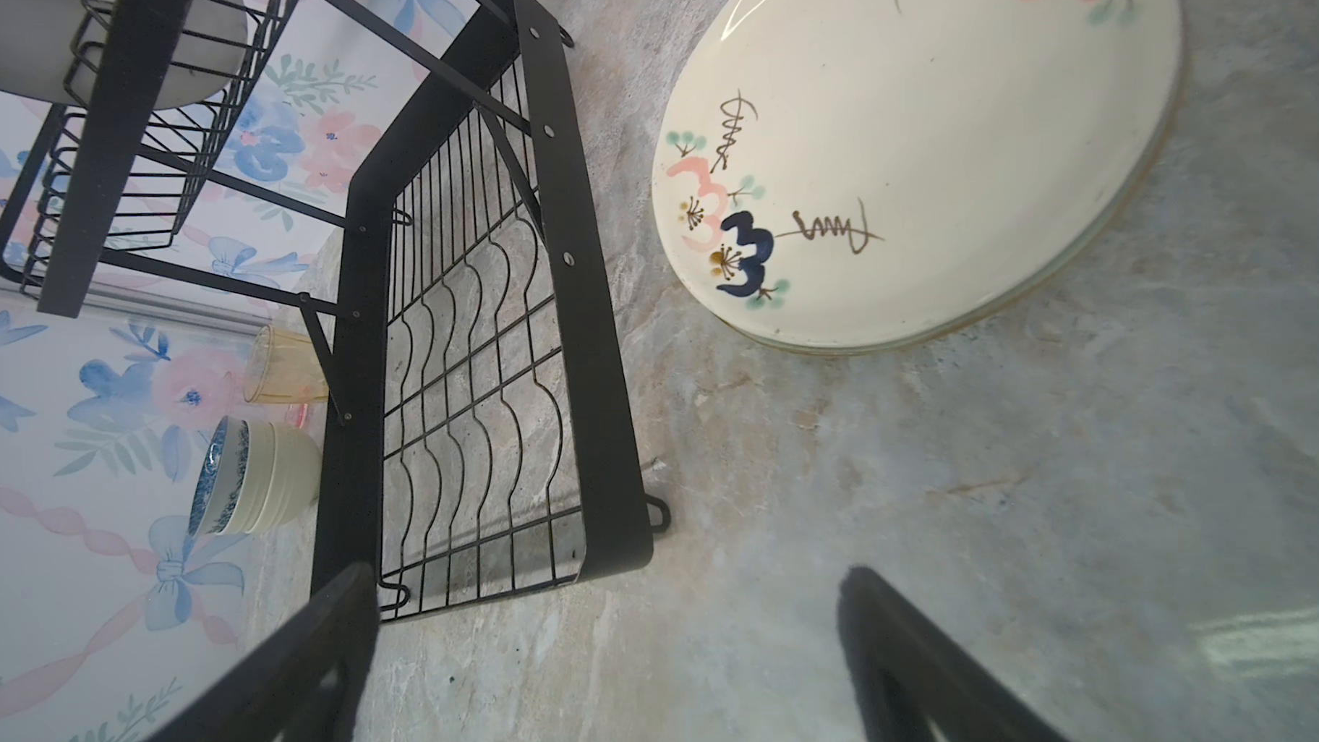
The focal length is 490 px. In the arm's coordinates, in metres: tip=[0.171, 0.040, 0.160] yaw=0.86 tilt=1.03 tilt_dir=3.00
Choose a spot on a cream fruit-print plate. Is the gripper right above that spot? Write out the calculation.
Cream fruit-print plate: at (928, 84)
Where the gripper would land: (845, 540)
Gap right in the picture: about 0.066 m
Gap up in the picture: about 0.169 m
Picture right, in the arm's axes = (cos(yaw), sin(yaw)) = (cos(0.86), sin(0.86)) = (0.652, 0.758)
Picture up, in the arm's axes = (-sin(yaw), cos(yaw)) = (-0.758, 0.652)
Move = gap right * picture right + gap up * picture up = 0.066 * (0.652, 0.758) + 0.169 * (-0.758, 0.652) = (-0.085, 0.160) m
New position = tip + move = (0.171, 0.040) + (-0.085, 0.160) = (0.086, 0.200) m
Length of the move = sqrt((-0.085)^2 + 0.160^2) = 0.181 m
Lined up (within 0.02 m)? 0.181 >= 0.02, so no
